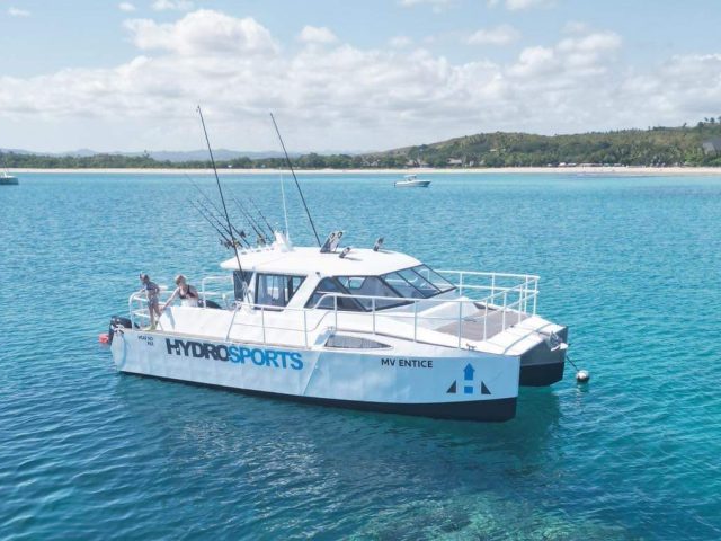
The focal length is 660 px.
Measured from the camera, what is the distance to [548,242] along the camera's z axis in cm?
4772

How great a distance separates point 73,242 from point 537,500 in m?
45.0

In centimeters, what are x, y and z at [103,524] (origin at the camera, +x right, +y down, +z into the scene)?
(-459, 454, 1178)

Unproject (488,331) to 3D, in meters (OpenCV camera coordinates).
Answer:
(3.17, 1.52, 16.21)

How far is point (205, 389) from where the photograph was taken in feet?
58.8

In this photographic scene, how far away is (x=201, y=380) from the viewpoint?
1787cm

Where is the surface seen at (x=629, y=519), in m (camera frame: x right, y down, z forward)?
(4.77, 4.41, 11.58)

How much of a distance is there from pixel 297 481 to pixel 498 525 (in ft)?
13.3

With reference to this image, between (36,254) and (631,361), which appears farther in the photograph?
(36,254)

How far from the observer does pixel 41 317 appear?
25878 mm

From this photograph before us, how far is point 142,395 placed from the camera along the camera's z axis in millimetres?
17833

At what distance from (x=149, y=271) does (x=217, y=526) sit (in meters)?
26.8

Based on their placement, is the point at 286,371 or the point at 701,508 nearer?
the point at 701,508

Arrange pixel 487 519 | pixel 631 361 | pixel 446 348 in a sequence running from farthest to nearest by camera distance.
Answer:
pixel 631 361 → pixel 446 348 → pixel 487 519

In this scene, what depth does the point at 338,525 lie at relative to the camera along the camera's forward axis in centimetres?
1165

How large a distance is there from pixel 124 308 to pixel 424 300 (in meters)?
16.6

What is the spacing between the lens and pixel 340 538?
11.3 m

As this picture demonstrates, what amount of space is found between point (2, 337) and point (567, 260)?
2942 cm

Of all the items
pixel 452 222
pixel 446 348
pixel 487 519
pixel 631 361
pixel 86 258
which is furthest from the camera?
pixel 452 222

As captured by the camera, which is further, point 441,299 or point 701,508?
point 441,299

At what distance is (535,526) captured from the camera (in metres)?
11.5

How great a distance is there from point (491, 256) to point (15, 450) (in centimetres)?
3121

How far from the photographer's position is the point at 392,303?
16.9m
